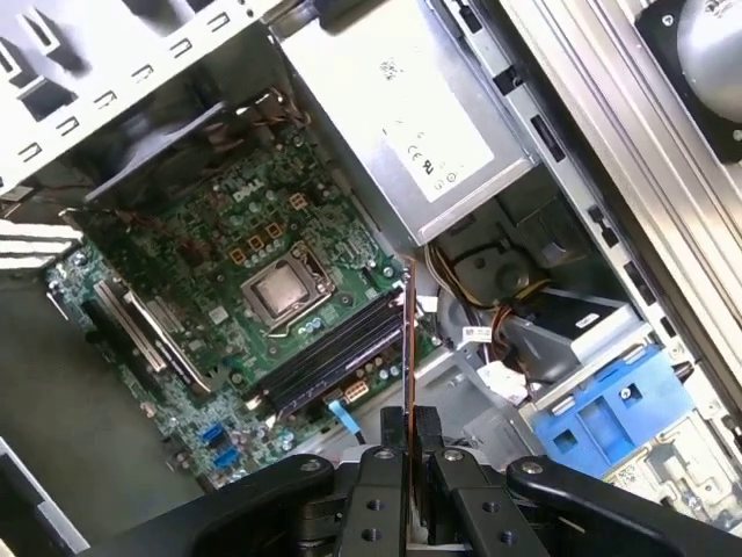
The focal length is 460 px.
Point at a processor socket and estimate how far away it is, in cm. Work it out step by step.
Location: (295, 283)
Edge pixels: (255, 313), (320, 264)
Apparent size = √((320 - 255)² + (313 - 264)²) = 81 px
Actual size ≈ 6.8 cm
Depth = focal length × actual size / apparent size = 460 × 6.8 / 81 = 38.6 cm
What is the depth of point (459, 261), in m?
0.399
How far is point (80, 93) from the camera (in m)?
0.374
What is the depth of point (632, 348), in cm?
25.2
